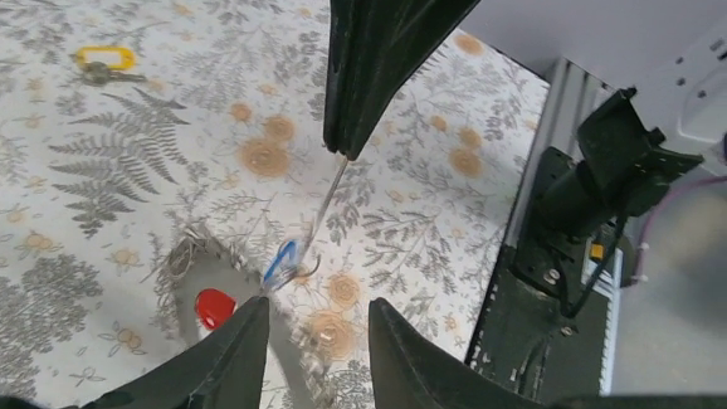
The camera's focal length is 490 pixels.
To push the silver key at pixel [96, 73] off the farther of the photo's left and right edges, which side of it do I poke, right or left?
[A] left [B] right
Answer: [A] left
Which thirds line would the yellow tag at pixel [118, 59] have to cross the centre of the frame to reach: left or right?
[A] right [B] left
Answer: [A] right
